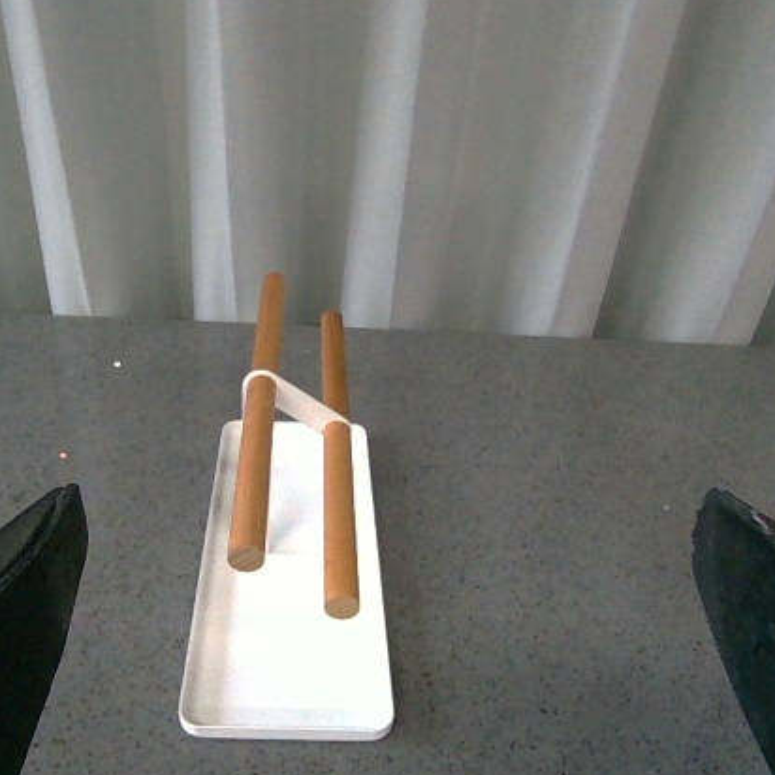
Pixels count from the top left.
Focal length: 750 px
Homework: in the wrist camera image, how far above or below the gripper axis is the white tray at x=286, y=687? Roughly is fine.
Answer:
down: 27 cm
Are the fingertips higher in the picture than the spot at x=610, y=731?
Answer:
yes
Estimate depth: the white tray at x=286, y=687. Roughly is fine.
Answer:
approx. 38 cm
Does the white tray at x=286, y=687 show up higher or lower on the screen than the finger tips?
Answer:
lower
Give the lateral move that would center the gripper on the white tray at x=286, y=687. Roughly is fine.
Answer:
left: 2 cm
